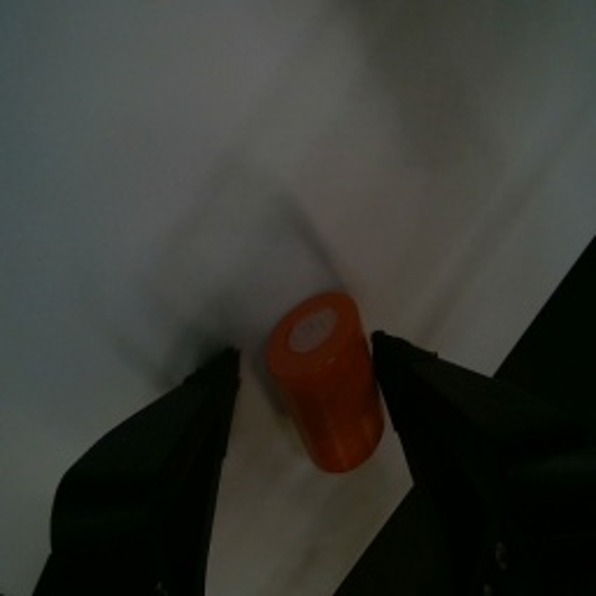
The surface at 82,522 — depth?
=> About 0.069m
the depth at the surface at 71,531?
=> About 0.069m
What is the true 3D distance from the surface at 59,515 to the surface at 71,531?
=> About 0.003m
